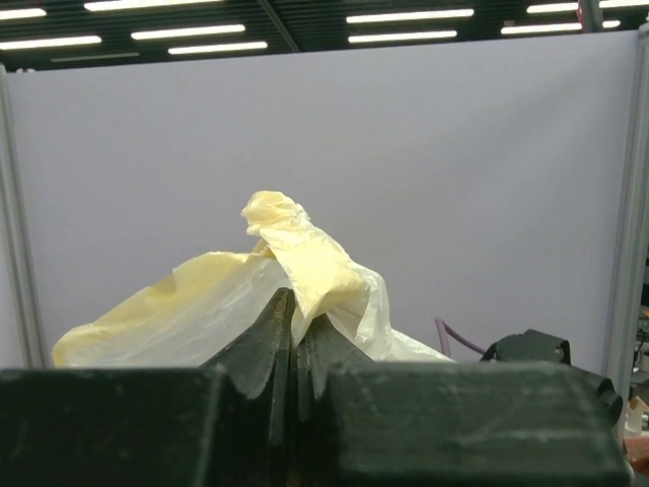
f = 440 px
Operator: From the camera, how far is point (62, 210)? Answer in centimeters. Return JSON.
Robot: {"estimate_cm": 73.5}
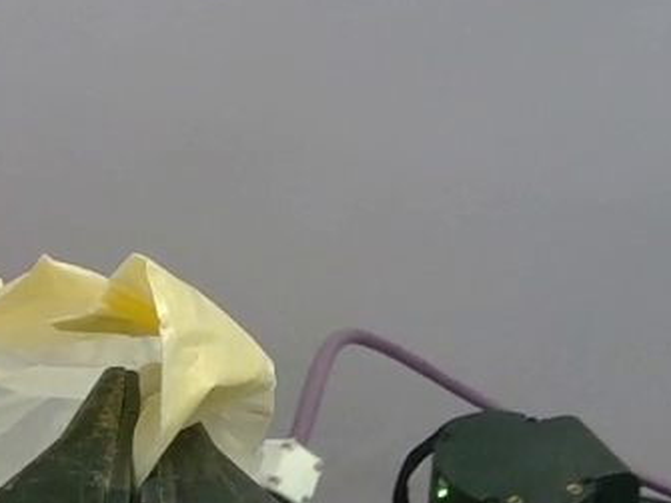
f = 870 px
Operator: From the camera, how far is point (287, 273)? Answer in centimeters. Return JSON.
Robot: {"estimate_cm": 70.6}
